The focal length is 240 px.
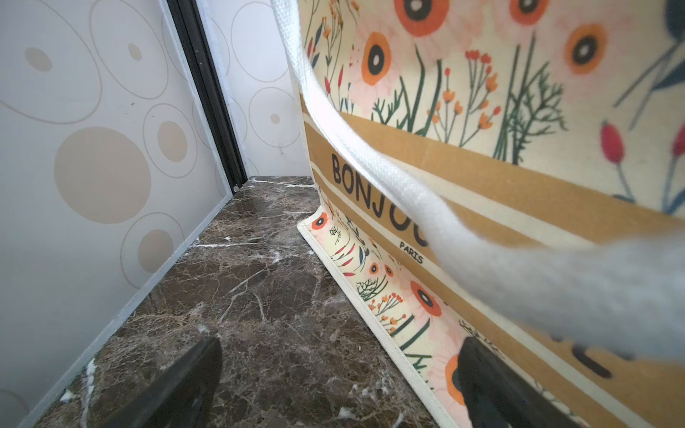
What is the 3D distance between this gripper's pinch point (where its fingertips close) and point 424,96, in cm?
11.7

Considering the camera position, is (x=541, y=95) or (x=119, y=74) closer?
(x=541, y=95)

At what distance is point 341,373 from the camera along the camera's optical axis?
0.628 feet

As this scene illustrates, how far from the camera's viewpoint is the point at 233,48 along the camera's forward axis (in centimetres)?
40.5

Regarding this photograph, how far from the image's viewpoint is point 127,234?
0.305 metres

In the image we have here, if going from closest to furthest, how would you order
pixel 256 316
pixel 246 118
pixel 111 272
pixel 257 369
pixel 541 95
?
1. pixel 541 95
2. pixel 257 369
3. pixel 256 316
4. pixel 111 272
5. pixel 246 118

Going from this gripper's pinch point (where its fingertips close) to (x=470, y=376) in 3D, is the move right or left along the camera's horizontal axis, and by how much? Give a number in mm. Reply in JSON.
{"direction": "right", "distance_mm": 49}

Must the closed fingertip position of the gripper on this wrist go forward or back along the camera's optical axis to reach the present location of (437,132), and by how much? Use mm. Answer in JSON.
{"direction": "forward", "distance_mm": 23}

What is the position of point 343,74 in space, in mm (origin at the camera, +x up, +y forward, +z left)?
(93, 169, -3)

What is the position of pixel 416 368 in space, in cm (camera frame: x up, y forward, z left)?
(-11.2, 18.8, -6.1)

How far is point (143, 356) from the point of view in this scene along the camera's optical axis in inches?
8.34

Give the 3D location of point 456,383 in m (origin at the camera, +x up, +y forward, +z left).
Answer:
(-0.116, 0.176, -0.086)

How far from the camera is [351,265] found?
27.5 cm

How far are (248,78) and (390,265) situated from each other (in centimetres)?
40.0

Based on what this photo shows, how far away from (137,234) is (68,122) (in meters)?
0.136

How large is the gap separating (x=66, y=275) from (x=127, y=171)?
126 millimetres

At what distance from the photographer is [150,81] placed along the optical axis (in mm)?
334

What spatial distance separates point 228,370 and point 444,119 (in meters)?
0.232

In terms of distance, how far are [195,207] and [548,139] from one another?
47.4 centimetres

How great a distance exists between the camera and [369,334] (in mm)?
215

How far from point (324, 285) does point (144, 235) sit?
266 mm

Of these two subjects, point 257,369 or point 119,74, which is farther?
point 119,74

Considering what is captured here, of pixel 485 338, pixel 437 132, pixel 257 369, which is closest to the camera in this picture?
pixel 437 132

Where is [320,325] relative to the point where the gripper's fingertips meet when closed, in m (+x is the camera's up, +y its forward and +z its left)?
(-0.046, 0.131, 0.017)

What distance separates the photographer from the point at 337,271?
0.271 meters

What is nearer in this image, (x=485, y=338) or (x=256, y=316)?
(x=485, y=338)

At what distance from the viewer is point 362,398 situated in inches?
6.95
